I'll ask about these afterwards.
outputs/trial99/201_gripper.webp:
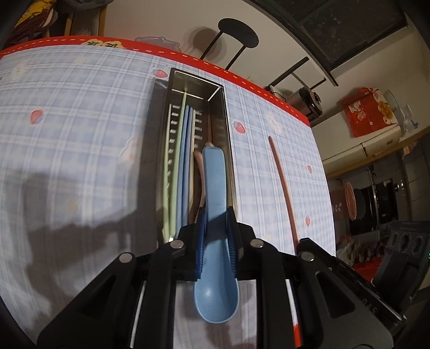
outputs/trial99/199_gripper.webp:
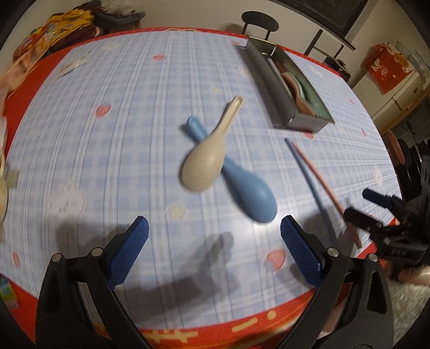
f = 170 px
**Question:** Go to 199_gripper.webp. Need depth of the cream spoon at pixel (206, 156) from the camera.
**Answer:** about 0.167 m

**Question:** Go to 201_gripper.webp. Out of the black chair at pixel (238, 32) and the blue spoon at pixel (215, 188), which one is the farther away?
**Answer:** the black chair

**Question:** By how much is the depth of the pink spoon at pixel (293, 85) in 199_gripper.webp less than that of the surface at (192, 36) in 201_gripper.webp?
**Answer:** 0.516 m

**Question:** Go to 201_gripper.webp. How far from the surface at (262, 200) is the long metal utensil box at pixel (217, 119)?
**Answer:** about 0.160 m

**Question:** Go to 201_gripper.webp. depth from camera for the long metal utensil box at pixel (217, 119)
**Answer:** about 0.255 m

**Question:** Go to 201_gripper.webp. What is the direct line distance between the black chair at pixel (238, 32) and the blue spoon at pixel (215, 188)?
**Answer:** about 0.937 m

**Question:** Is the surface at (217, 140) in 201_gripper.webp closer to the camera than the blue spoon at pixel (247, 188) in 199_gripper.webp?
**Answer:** no

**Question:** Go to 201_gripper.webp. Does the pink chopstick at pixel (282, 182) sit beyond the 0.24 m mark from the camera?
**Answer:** yes

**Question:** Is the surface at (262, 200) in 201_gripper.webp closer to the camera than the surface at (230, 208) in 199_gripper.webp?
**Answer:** no

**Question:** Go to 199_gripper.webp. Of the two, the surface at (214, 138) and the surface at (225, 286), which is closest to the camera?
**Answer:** the surface at (225, 286)

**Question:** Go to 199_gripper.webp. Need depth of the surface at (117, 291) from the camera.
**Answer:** about 0.110 m

